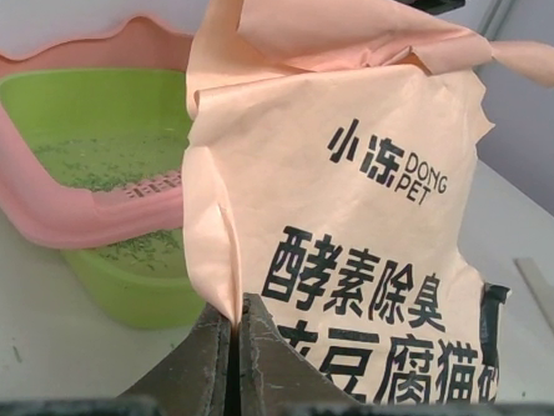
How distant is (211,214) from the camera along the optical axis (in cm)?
11.8

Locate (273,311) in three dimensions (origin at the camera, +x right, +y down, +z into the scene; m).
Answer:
(-0.001, 0.028, 0.145)

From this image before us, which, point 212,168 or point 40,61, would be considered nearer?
point 212,168

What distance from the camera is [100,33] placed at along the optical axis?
2.066 feet

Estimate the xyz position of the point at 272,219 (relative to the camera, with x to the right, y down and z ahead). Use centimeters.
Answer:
(-0.1, 0.3, 13.7)

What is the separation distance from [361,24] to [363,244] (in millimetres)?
63

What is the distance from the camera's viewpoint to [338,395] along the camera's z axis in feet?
0.260

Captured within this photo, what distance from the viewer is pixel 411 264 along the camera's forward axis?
189mm

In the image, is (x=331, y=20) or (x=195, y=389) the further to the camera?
(x=331, y=20)

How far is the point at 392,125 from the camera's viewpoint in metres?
0.159

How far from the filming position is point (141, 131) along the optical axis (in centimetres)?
66.8

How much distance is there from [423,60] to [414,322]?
0.300 ft

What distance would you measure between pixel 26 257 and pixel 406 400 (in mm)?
378

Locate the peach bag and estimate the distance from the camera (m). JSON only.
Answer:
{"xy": [361, 189], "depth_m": 0.158}

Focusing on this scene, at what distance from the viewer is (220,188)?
0.121m

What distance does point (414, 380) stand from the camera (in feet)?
0.626

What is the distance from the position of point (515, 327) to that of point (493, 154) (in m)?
0.469

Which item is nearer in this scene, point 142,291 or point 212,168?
point 212,168
